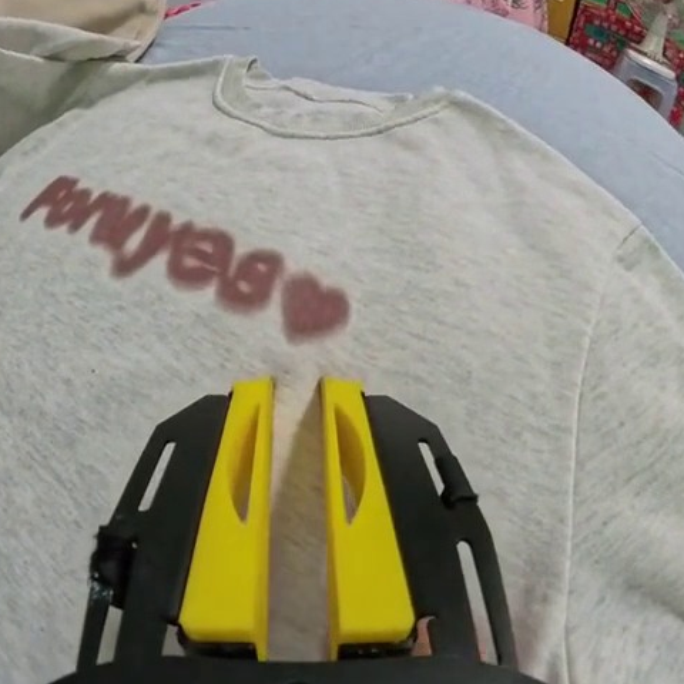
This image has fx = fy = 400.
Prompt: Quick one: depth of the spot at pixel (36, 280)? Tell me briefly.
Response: The spot at pixel (36, 280) has a depth from the camera of 26.2 cm.

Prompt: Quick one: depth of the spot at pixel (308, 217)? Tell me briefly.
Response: The spot at pixel (308, 217) has a depth from the camera of 27.5 cm.

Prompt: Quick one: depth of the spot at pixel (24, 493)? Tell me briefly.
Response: The spot at pixel (24, 493) has a depth from the camera of 17.6 cm.

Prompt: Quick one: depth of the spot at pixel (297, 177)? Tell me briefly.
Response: The spot at pixel (297, 177) has a depth from the camera of 30.1 cm.

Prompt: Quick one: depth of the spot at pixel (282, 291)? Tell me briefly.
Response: The spot at pixel (282, 291) has a depth from the camera of 24.1 cm.

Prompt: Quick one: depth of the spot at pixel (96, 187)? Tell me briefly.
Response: The spot at pixel (96, 187) has a depth from the camera of 32.0 cm.

